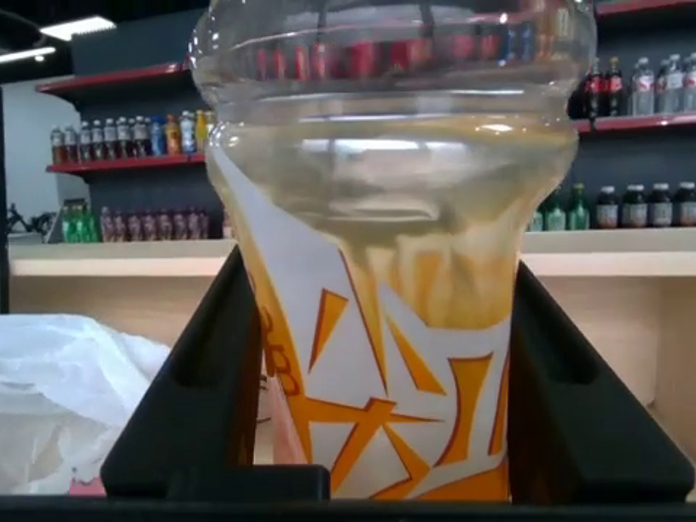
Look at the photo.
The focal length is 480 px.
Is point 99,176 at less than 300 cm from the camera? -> Yes
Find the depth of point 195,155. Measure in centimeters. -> Close to 197.9 cm.
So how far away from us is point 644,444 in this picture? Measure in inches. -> It's roughly 2.7 in from the lens.
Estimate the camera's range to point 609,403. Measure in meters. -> I'd estimate 0.076 m.
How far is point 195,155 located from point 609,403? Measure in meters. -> 2.077 m
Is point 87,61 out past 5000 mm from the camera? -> No
